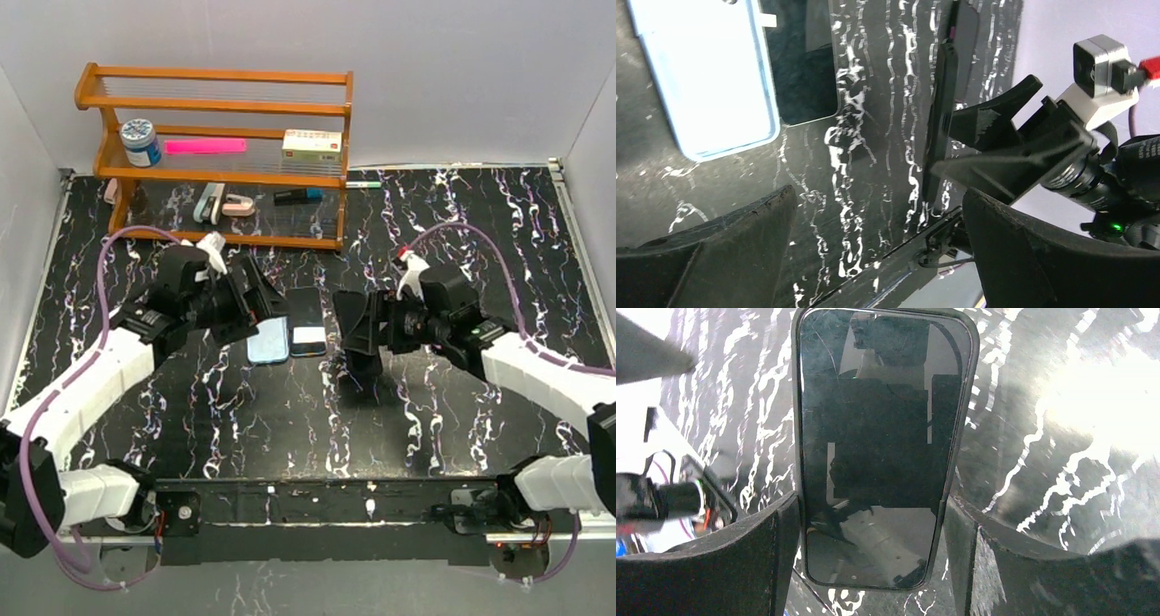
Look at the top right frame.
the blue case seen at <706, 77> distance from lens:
20 centimeters.
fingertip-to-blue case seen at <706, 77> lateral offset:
Left: 13 centimeters.
